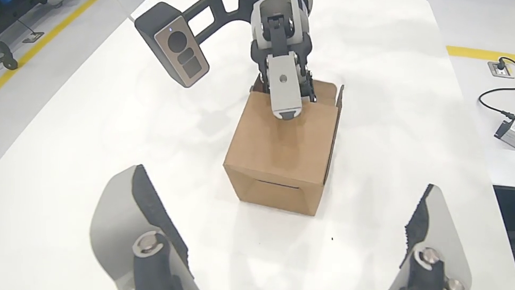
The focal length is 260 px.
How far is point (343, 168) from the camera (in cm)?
29.7
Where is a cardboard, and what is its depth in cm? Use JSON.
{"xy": [276, 164], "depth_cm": 20.8}
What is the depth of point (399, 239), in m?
0.25
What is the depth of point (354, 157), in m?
0.31
